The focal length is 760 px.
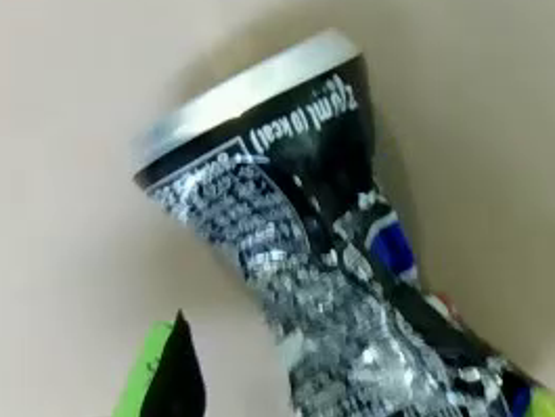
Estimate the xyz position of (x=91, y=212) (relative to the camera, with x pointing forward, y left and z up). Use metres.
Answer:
(0.182, 0.045, -0.001)

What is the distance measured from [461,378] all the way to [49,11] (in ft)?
0.40

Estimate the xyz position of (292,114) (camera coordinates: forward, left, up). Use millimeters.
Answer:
(132, -2, 16)

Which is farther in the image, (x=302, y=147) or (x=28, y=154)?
(x=28, y=154)

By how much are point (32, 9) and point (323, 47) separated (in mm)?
77

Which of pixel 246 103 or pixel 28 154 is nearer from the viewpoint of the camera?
pixel 246 103

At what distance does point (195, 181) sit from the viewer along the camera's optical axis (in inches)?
5.46

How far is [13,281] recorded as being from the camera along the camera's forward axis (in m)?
0.19

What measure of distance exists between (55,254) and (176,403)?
6.6cm

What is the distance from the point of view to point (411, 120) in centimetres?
17.0

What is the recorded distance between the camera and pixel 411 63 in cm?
16.6

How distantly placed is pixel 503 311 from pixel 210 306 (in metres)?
0.07

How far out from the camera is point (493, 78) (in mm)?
165

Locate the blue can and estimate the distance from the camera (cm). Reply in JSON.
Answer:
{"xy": [348, 304], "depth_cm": 14.1}

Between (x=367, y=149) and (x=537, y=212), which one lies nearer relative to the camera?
(x=367, y=149)

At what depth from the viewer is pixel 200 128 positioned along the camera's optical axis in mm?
134

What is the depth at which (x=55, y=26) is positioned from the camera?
170mm

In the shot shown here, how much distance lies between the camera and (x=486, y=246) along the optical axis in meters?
0.18
